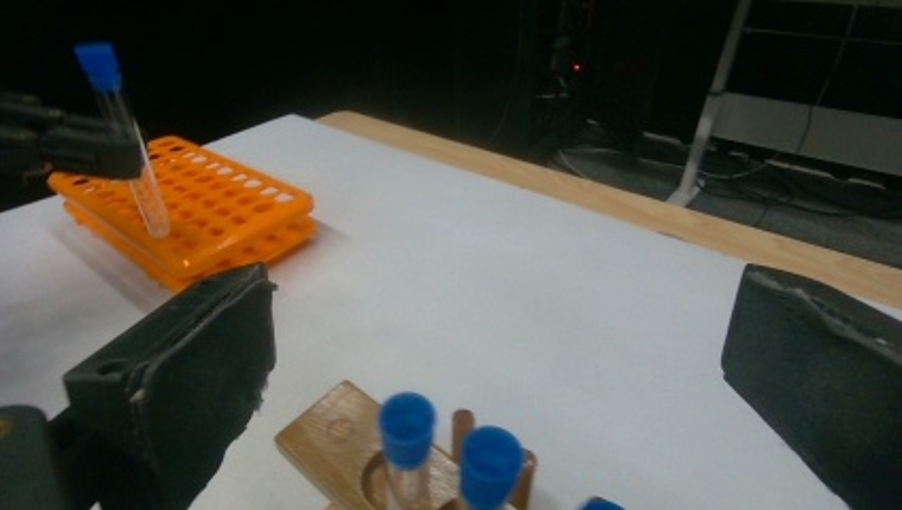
How far is the orange rack @ [239, 213] away from the blue cap @ [405, 413]? No need to be exact. 12 inches
Compared to 1 inch, is the blue cap @ [405, 413] wider? nope
Which is closer: the orange rack, the blue cap @ [405, 413]? the blue cap
